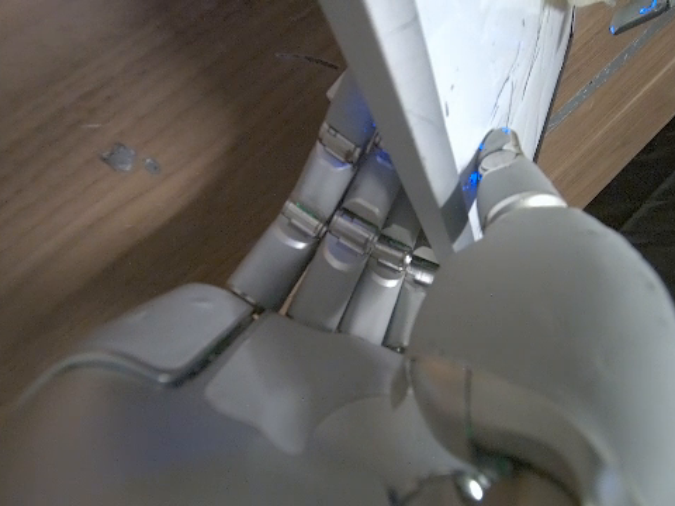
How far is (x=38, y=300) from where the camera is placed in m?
0.189

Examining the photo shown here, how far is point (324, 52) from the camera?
0.197 meters

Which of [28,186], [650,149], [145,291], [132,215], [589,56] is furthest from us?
[650,149]

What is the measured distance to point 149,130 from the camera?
175mm

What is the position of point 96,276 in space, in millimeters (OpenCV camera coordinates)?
(-134, 13, 197)

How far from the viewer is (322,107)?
21.4 cm

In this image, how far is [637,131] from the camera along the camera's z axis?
55.4cm

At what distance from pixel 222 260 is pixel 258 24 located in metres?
0.135

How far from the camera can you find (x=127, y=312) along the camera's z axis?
0.711 feet

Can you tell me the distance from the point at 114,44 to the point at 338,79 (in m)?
0.114

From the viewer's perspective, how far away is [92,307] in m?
0.204

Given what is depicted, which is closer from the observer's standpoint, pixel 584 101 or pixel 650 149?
pixel 584 101

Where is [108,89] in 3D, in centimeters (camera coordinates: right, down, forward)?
(-10.2, -6.8, 16.0)

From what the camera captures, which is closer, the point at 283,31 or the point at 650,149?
the point at 283,31

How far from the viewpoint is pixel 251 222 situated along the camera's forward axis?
0.229 metres

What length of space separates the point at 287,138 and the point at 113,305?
0.470 feet

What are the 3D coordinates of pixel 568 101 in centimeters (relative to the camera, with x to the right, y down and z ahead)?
(29.8, -18.0, 37.1)

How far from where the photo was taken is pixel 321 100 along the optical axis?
0.692 feet

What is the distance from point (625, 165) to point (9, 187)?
0.891m

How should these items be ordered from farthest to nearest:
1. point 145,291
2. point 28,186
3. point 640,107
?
point 640,107 > point 145,291 > point 28,186

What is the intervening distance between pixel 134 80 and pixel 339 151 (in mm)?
120

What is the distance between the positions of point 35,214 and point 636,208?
2.597 ft

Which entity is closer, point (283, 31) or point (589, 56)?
point (283, 31)
